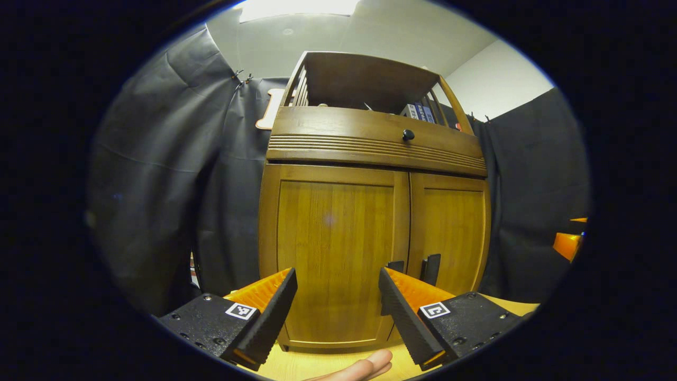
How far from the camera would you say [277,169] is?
27.5 centimetres

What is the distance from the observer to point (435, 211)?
0.955 ft

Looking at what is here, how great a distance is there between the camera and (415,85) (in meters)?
0.543

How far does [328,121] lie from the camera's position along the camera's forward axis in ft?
1.020

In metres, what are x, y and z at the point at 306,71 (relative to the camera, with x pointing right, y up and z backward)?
(-0.128, 0.560, -0.507)

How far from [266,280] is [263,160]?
26.02 inches

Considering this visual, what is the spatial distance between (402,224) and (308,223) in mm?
165

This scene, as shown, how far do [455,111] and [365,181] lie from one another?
0.488 m

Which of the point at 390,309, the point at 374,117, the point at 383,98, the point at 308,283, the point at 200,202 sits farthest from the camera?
the point at 383,98

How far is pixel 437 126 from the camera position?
33.9cm

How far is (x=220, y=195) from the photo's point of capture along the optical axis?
573mm

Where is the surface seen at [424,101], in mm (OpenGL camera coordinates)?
(418, 506, -625)

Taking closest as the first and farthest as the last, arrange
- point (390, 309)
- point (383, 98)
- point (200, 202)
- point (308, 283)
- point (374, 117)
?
point (390, 309)
point (308, 283)
point (374, 117)
point (200, 202)
point (383, 98)

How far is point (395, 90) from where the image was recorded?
597mm

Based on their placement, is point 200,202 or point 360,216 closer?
point 360,216

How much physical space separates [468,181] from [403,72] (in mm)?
556

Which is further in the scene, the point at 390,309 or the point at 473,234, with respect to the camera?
the point at 473,234

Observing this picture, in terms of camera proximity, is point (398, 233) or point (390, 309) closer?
point (390, 309)

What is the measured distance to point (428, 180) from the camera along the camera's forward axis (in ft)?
0.983

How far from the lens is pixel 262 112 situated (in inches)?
27.01

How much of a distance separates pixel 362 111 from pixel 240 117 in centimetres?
67.3

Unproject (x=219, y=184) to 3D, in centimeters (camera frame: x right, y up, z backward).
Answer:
(-48.6, 4.3, -57.2)

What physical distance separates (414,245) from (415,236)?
0.068ft
